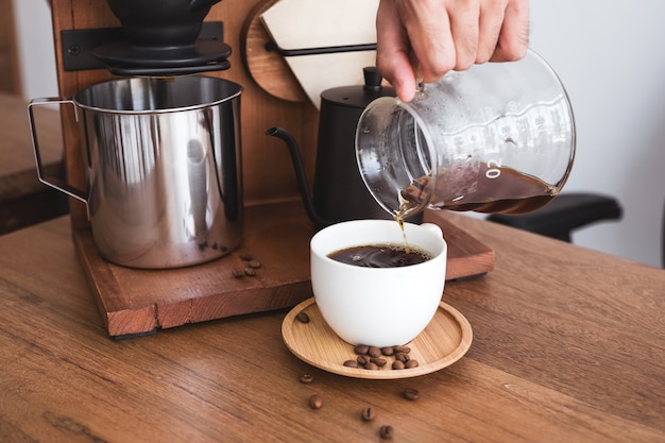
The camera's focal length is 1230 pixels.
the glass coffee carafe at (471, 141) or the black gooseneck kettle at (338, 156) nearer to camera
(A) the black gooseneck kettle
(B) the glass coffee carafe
(B)
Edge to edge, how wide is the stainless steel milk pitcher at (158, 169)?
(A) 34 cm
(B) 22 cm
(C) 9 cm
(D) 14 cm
(D)
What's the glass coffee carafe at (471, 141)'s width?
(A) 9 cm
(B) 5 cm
(A)
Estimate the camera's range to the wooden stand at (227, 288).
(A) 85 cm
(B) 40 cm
(A)
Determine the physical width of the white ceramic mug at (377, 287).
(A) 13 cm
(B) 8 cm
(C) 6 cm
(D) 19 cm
(B)
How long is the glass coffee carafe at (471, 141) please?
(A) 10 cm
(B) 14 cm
(B)
